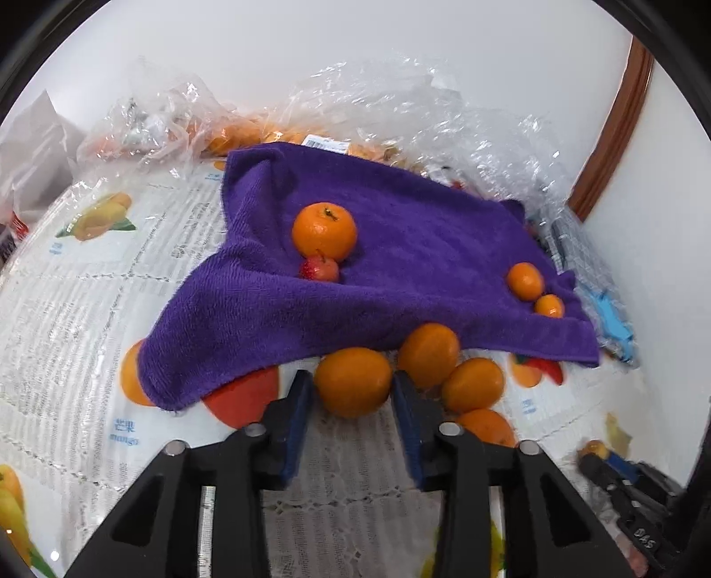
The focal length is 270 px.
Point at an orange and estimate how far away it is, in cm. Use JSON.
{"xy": [351, 380], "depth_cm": 11.1}
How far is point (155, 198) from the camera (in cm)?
18.3
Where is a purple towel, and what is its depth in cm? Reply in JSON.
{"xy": [435, 251], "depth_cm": 24.2}
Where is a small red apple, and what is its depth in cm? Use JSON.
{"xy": [319, 267], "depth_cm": 15.2}
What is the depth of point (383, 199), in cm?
28.5
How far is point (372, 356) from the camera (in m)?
0.118
